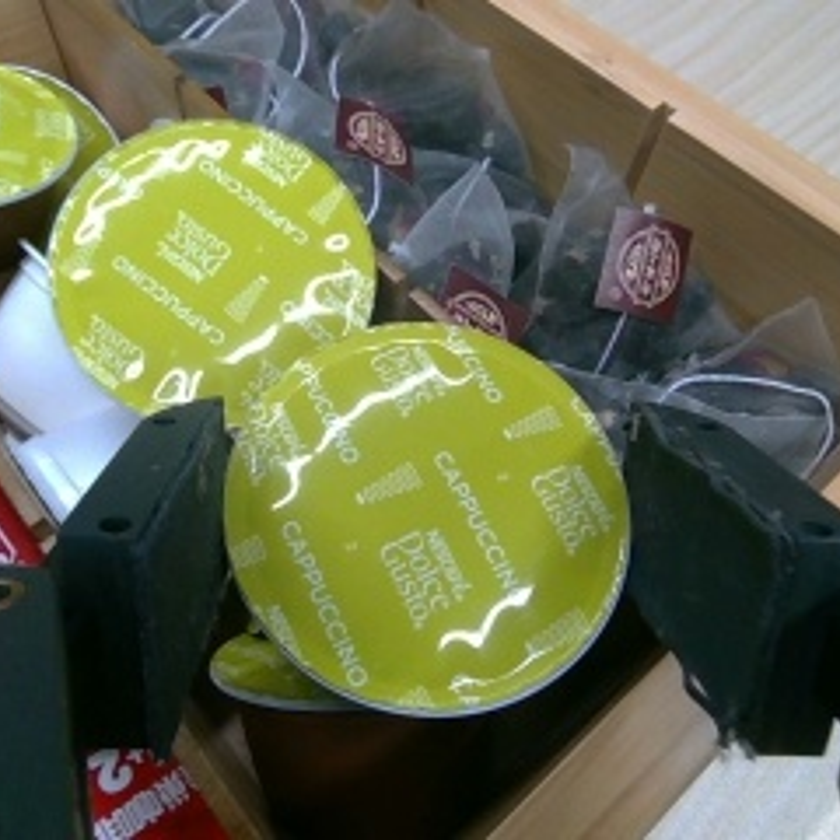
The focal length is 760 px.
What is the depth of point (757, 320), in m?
0.16
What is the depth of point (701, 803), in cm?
15.7
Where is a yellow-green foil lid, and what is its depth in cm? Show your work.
Pixel: (428, 498)
Endpoints: (337, 343), (516, 699)
Size in the image = sqrt((516 - 337)^2 + (699 - 343)^2) = 398 px
Physical size: about 4.6 cm
Distance = focal length * physical size / size in the image = 760 * 4.6 / 398 = 8.8 cm
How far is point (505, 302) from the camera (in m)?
0.16
